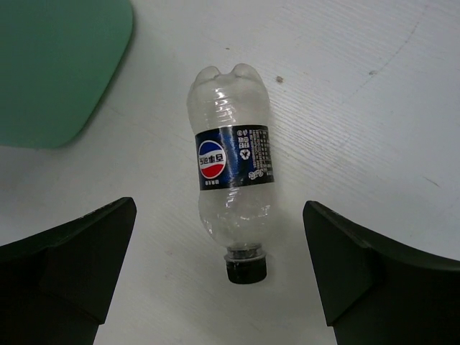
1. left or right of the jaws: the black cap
Right.
